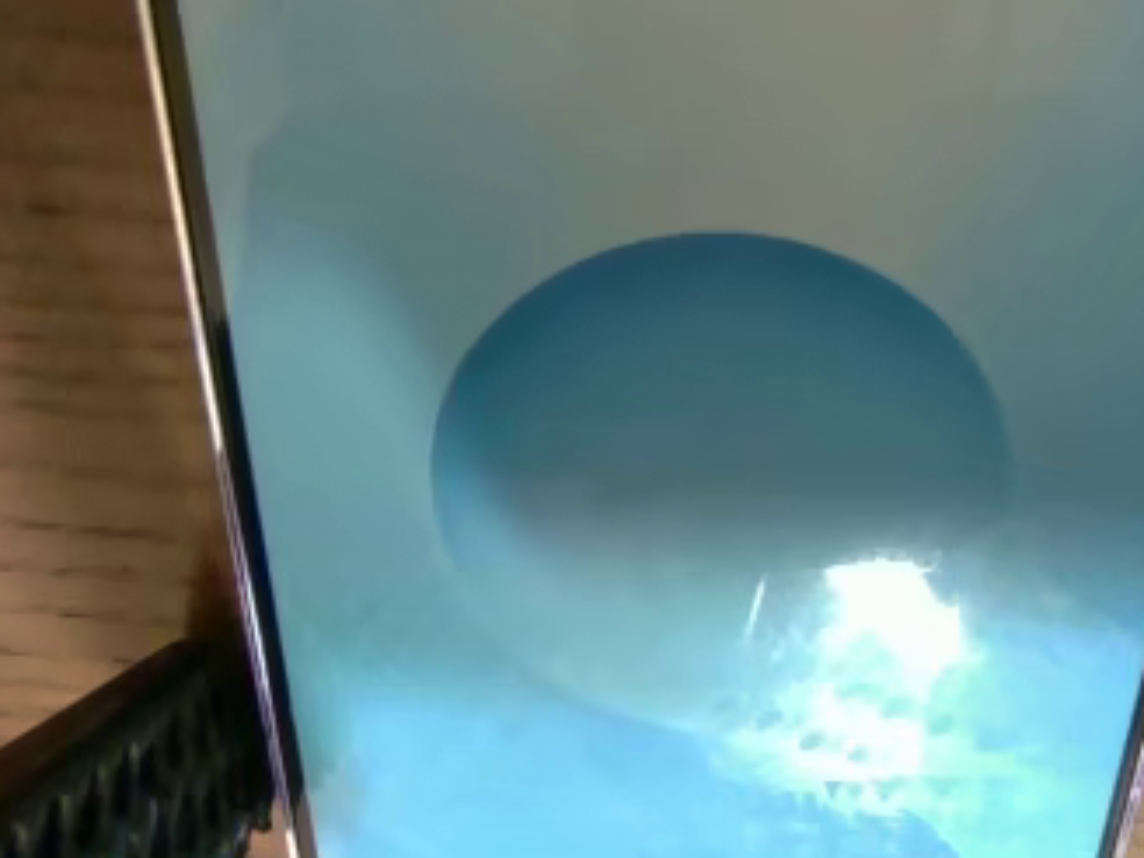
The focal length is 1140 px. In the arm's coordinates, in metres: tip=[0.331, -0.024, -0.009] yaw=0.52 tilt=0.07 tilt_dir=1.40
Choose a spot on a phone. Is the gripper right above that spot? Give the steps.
Phone: pixel (737, 277)
Where the gripper would land: (733, 708)
Error right in the image ≈ 0.000 m
Error up in the image ≈ 0.040 m
Image right, in the arm's axes = (cos(yaw), sin(yaw)) = (cos(0.52), sin(0.52)) = (0.868, 0.497)
Image up, in the arm's axes = (-sin(yaw), cos(yaw)) = (-0.497, 0.868)
Move = error right × image right + error up × image up = 0.000 × (0.868, 0.497) + 0.040 × (-0.497, 0.868) = (-0.020, 0.035) m
Goal = tip + move = (0.331, -0.024) + (-0.020, 0.035) = (0.311, 0.011) m
Length of the move = √((-0.020)² + 0.035²) = 0.040 m
Lined up (within 0.02 m)? 0.040 ≥ 0.02, so no
